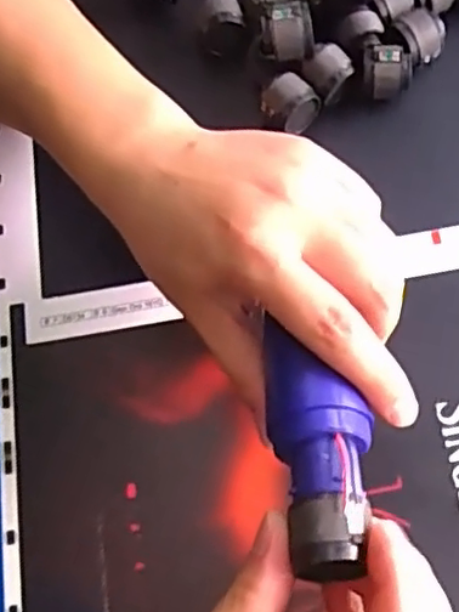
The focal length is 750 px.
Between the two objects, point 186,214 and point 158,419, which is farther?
point 158,419

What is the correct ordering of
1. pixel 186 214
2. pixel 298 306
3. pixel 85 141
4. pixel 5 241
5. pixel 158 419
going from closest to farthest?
1. pixel 298 306
2. pixel 186 214
3. pixel 85 141
4. pixel 158 419
5. pixel 5 241

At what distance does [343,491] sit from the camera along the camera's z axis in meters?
0.255

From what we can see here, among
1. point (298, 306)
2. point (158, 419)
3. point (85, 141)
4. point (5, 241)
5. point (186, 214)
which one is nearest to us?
point (298, 306)

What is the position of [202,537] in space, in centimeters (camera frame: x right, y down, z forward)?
(-1.3, 10.9, 35.8)

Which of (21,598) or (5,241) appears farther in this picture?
(5,241)

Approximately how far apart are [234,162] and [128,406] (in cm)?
14.2

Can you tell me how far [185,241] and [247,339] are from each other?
1.86 inches

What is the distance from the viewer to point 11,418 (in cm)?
38.4

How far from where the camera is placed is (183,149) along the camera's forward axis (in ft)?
1.053

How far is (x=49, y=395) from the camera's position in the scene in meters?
0.388

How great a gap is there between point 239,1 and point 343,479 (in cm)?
29.6

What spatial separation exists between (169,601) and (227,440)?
0.251 ft

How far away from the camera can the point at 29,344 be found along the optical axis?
398 mm

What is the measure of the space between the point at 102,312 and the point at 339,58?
19.0 centimetres

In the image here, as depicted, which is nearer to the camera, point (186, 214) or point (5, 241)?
point (186, 214)

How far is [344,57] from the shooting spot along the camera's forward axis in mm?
407

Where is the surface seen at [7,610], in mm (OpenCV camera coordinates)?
(-100, 138, 352)

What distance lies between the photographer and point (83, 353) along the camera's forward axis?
1.295ft

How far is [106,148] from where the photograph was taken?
331 mm

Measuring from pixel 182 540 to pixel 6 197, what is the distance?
21.3 centimetres

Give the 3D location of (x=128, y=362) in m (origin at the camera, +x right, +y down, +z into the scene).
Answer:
(-0.052, 0.029, 0.389)

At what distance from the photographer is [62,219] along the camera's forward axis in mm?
415
